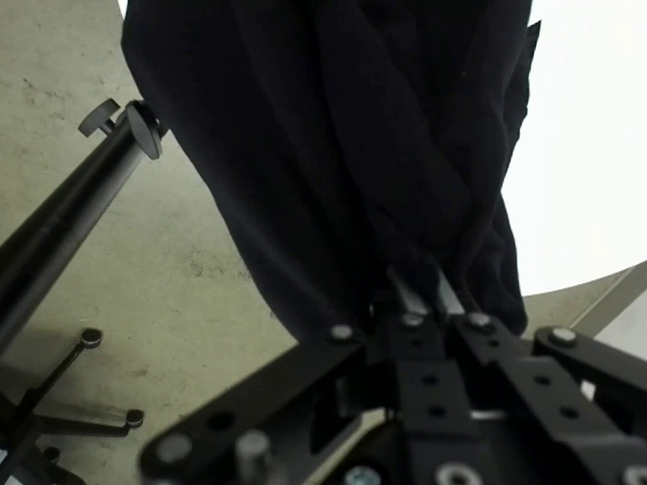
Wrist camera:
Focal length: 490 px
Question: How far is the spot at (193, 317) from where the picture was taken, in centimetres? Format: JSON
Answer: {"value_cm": 176.6}

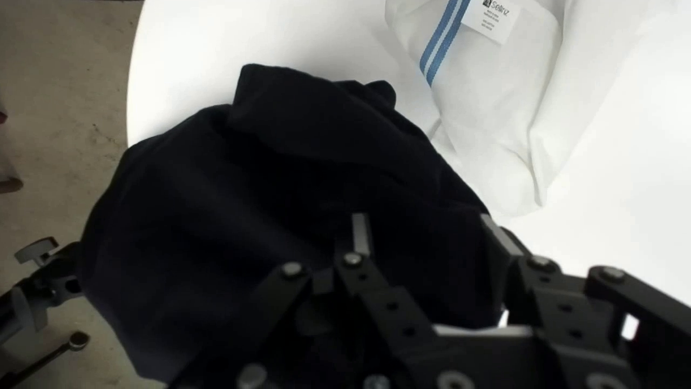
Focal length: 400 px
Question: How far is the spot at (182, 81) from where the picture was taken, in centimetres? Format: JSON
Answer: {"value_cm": 49.0}

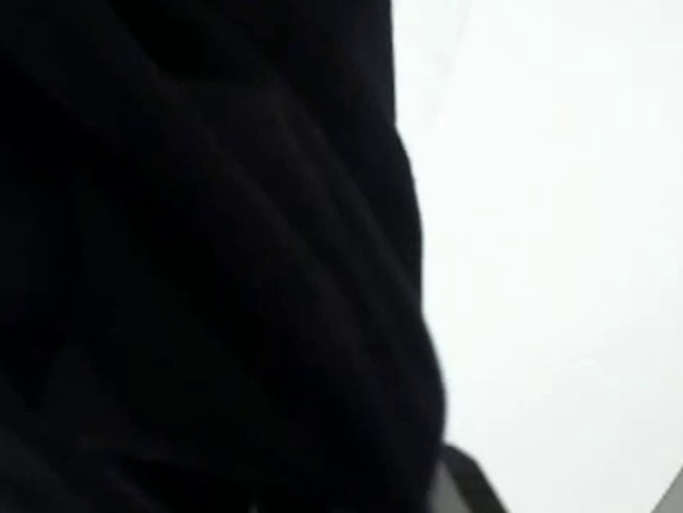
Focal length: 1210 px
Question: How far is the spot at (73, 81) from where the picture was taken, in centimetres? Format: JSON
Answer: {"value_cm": 14.2}

